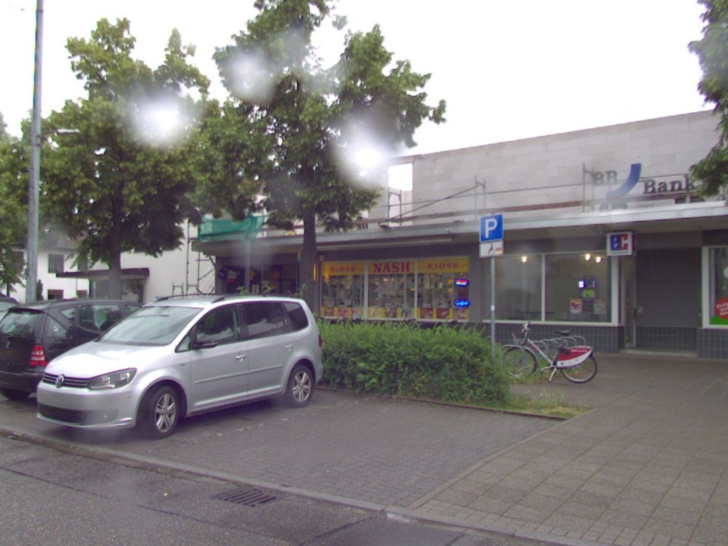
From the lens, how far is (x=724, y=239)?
59.6ft

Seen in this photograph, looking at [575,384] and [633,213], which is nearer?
[575,384]

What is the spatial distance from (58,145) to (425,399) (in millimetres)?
15476

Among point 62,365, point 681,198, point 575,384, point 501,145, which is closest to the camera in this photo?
point 62,365

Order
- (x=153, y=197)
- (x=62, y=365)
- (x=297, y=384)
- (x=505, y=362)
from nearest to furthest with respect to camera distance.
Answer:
(x=62, y=365) → (x=297, y=384) → (x=505, y=362) → (x=153, y=197)

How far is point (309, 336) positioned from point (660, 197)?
1194 cm

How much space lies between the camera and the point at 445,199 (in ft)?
70.6

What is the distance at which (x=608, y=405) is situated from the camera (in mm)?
10150

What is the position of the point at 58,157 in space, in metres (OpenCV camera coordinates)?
(-9.51, -3.52, 19.46)

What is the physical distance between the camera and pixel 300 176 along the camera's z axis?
16.9 m

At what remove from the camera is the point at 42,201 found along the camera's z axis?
70.1 feet

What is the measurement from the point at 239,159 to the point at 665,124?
450 inches

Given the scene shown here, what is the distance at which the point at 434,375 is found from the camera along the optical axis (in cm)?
1053

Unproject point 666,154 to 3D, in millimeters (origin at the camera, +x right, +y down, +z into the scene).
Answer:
(7935, -3044, 18651)

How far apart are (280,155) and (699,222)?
11.2 meters

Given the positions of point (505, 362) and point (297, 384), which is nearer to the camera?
point (297, 384)

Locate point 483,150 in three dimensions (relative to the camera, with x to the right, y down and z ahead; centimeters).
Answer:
(370, -374, 2139)

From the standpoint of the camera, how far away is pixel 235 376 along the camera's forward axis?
8353 mm

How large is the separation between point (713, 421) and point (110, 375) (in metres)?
7.50

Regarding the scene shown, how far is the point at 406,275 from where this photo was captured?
2321 centimetres

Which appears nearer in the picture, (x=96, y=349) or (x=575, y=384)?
(x=96, y=349)

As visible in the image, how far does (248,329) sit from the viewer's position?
8.56 m

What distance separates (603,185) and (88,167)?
599 inches
